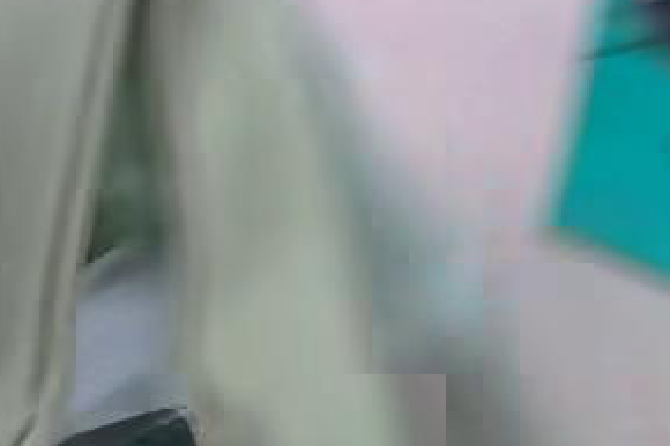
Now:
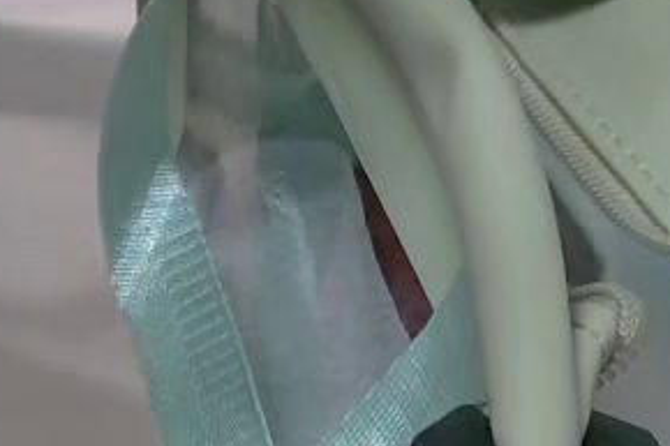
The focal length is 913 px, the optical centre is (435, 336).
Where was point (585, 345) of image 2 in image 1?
moved
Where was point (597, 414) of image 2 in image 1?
on the gripper
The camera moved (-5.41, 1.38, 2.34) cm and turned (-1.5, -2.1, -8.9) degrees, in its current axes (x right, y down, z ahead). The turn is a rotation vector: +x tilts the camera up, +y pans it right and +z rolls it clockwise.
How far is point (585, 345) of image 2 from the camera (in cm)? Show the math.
Match in image 1: it moved, so can't triangulate
Depth ≈ 8.8 cm
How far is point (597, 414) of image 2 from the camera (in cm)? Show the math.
Match in image 1: it moves with the camera, so can't triangulate
Depth ≈ 8.8 cm
